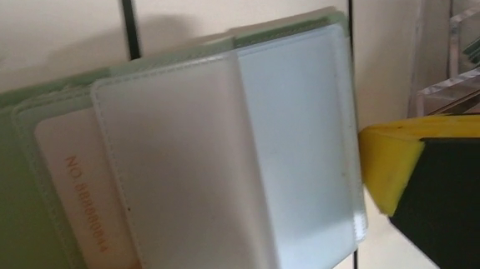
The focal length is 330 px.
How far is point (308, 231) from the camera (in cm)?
13.2
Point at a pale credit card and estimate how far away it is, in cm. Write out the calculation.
Position in the image: (80, 200)
Edge pixels: (61, 203), (114, 187)
Size in pixels = √((114 − 61)² + (203 − 187)²) = 55 px
Physical size ≈ 1.4 cm
Depth = focal length × physical size ÷ size in pixels = 330 × 1.4 ÷ 55 = 8.4 cm
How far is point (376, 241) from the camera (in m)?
0.177
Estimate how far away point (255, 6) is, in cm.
11.2
